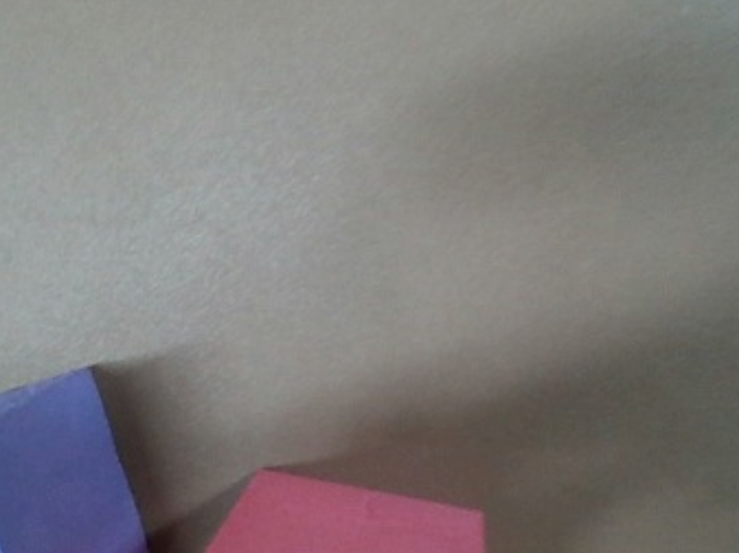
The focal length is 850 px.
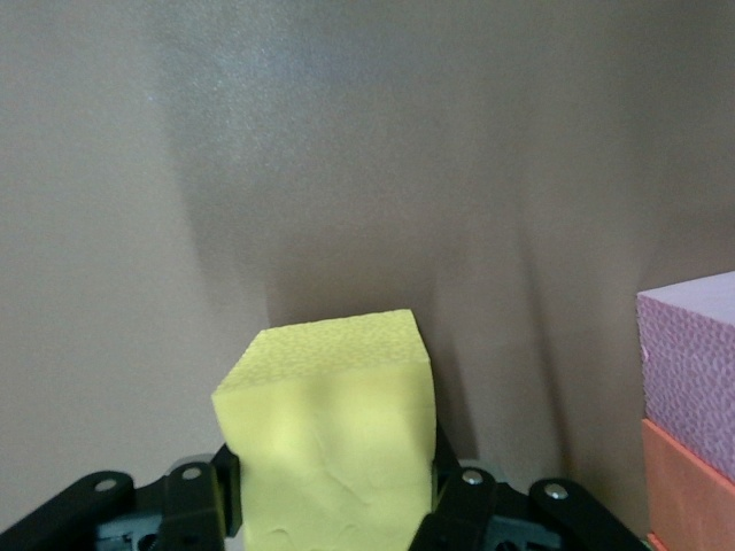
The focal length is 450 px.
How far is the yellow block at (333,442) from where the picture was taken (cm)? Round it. Approx. 12 cm.
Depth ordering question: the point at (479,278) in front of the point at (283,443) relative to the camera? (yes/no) No.
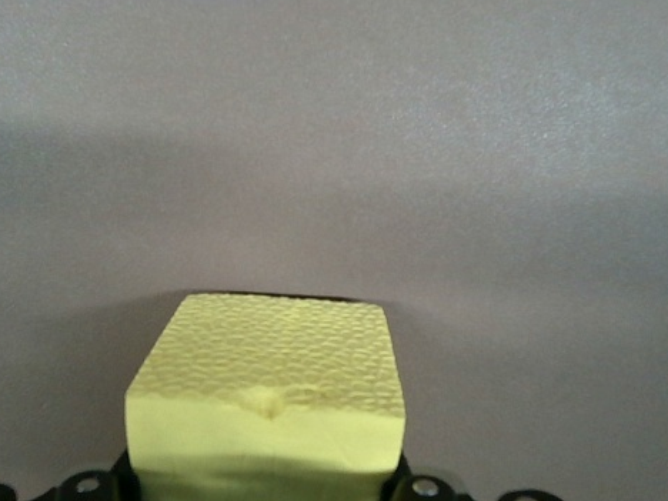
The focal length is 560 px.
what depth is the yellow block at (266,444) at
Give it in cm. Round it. Approx. 12 cm.
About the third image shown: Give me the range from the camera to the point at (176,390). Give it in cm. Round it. Approx. 12 cm.
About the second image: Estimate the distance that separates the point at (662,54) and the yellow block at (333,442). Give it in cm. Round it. Approx. 19 cm.
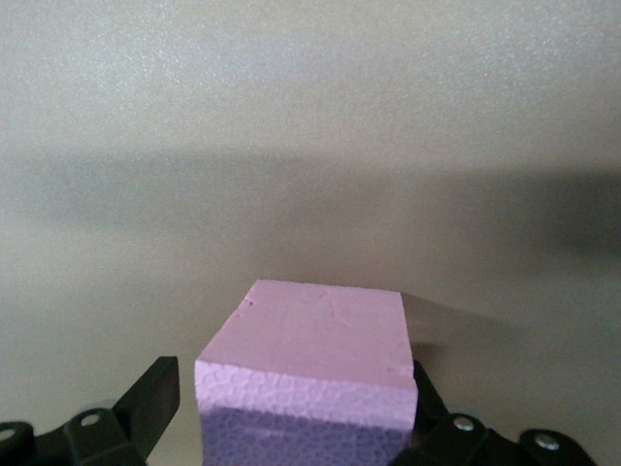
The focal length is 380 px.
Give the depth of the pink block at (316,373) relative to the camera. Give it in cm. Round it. Approx. 10 cm.
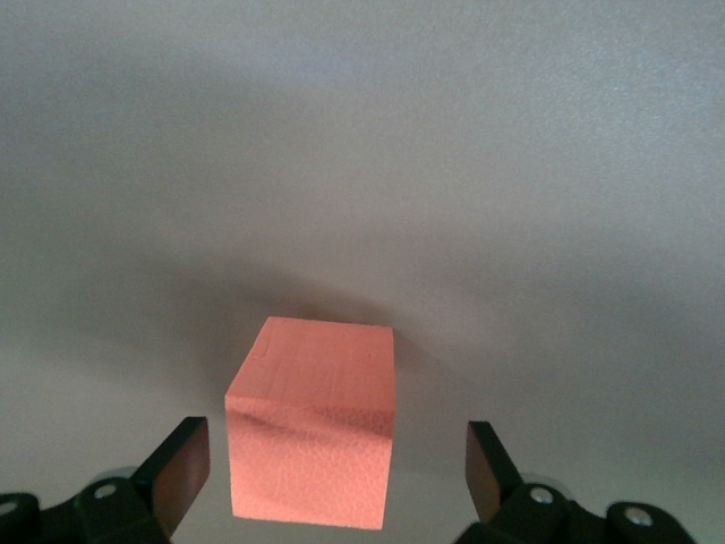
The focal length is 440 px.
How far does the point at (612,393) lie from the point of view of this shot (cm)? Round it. Approx. 21 cm.
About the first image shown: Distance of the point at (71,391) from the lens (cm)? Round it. Approx. 21 cm.
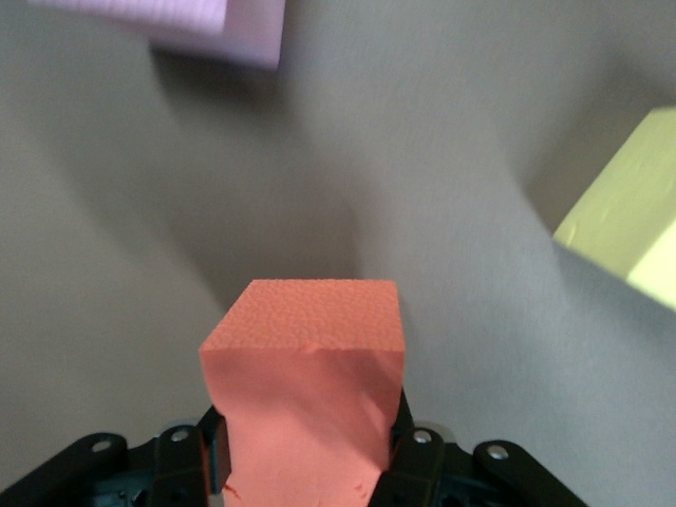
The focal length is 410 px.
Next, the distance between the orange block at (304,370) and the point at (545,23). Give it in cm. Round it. Approx. 16 cm.
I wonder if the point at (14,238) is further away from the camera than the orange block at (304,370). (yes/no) Yes.
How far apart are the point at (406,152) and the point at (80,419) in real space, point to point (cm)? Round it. Approx. 25 cm.
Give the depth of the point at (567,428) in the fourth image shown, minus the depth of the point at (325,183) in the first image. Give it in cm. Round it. -5 cm.
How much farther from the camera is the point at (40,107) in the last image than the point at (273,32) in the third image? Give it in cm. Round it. 3 cm.
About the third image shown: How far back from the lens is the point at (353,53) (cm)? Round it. Approx. 16 cm.
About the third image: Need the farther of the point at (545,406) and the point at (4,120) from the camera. The point at (545,406).
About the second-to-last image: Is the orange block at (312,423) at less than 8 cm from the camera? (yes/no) No.
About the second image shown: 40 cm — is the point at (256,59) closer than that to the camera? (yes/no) Yes.
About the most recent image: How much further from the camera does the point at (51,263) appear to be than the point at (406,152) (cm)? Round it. Approx. 3 cm.
